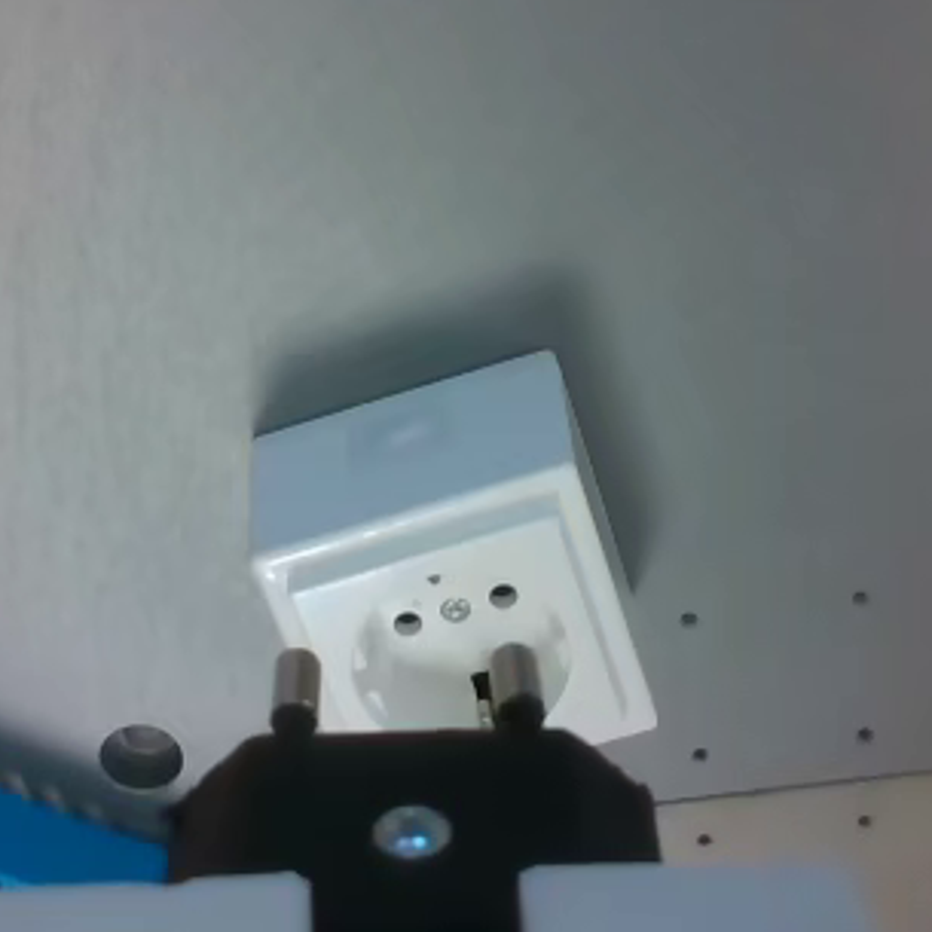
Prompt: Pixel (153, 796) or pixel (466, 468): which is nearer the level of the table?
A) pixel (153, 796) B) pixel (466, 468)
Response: A

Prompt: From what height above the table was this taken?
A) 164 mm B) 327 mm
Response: B

